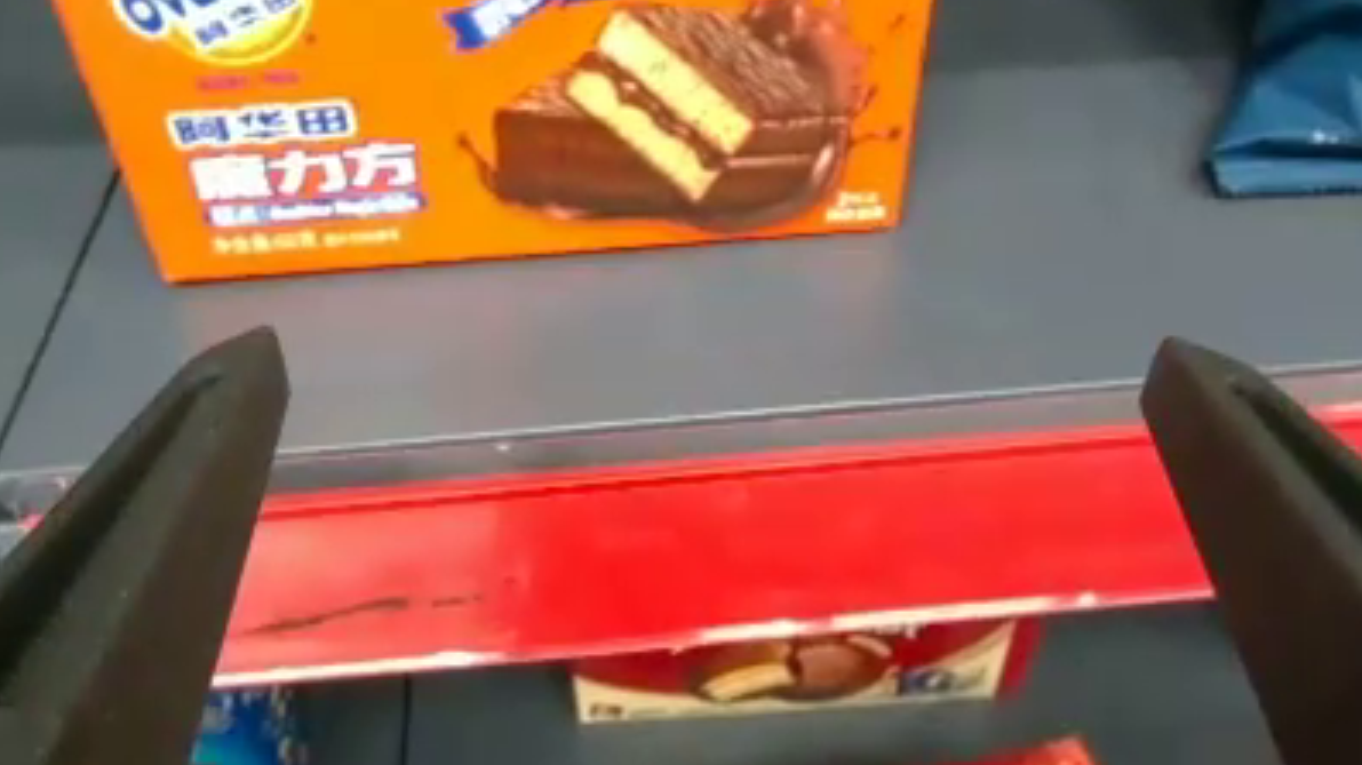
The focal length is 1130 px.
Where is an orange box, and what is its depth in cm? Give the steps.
Pixel: (485, 22)
Edges: (70, 34), (924, 34)
Size in pixels = 924 − 70 = 854 px
Actual size ≈ 17.0 cm
Depth = focal length × actual size ÷ size in pixels = 1130 × 17.0 ÷ 854 = 22.5 cm
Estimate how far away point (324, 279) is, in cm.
26.1
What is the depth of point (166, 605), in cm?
9.0
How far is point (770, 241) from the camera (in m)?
0.265
